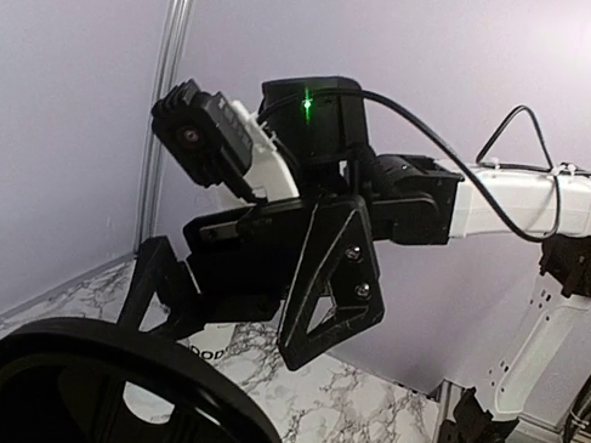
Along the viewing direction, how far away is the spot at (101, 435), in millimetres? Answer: Somewhere near 95 millimetres.
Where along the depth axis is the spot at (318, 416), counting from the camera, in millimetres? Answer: About 570 millimetres.
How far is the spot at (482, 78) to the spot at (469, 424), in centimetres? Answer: approx 51.3 centimetres
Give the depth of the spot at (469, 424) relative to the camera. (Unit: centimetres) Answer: The spot at (469, 424) sits about 46.6 centimetres away.
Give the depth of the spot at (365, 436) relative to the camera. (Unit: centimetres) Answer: It's 55.2 centimetres away.
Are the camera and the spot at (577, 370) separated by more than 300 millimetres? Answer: yes
